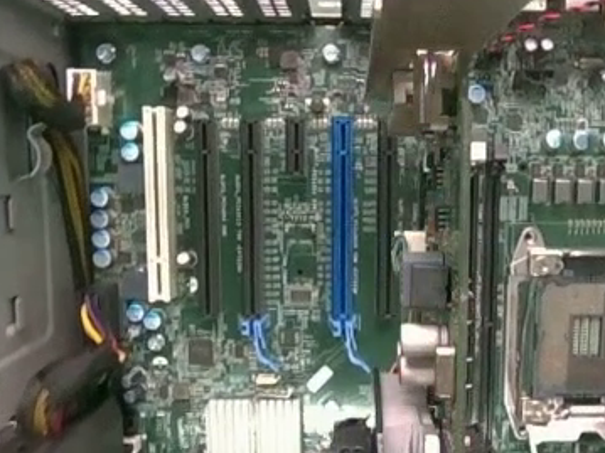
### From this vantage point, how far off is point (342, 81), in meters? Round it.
0.30 m

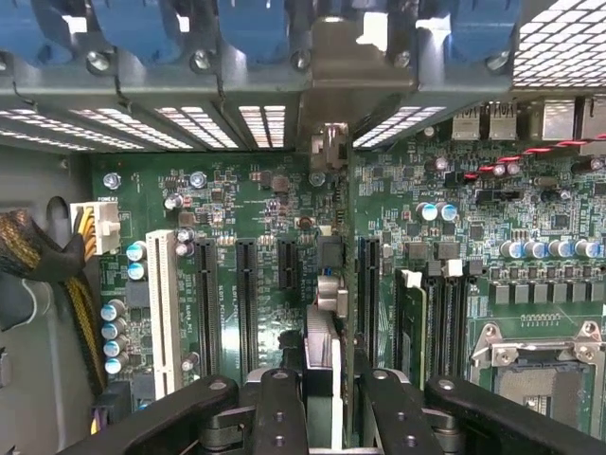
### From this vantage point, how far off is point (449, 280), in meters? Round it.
0.18 m

